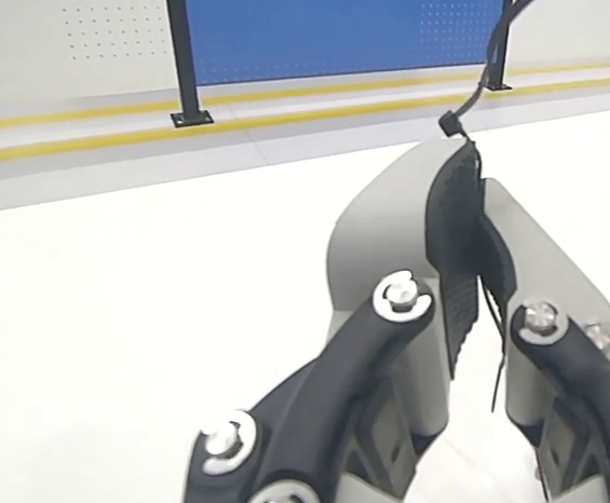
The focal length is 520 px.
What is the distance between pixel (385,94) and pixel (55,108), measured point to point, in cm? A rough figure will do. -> ~131 centimetres.
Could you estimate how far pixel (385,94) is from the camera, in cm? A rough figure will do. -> ~239 centimetres.
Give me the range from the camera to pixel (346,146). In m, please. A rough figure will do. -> ~1.98 metres.
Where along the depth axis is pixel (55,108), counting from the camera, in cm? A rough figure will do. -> ~221 centimetres.
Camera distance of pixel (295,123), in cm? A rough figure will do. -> ~214 centimetres.
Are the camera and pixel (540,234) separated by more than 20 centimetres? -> No.
